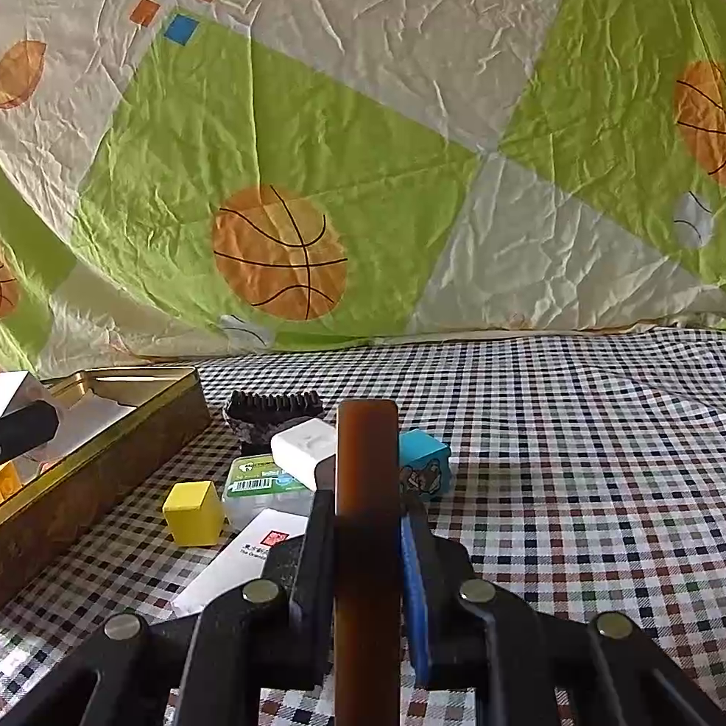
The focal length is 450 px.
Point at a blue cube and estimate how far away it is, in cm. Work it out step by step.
Position in the image: (424, 465)
Edge pixels: (423, 431), (428, 503)
Span in pixels = √((428 - 423)² + (503 - 431)²) = 72 px
Actual span ≈ 4.2 cm
Depth = focal length · actual span / span in pixels = 450 · 4.2 / 72 = 26.2 cm
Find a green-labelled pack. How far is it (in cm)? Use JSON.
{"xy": [258, 484], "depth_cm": 25.0}
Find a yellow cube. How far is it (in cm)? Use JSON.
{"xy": [192, 513], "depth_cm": 22.9}
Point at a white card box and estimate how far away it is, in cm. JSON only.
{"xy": [240, 561], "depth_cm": 18.9}
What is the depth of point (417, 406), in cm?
37.9
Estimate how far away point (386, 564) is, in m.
0.102
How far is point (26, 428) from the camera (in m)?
0.153
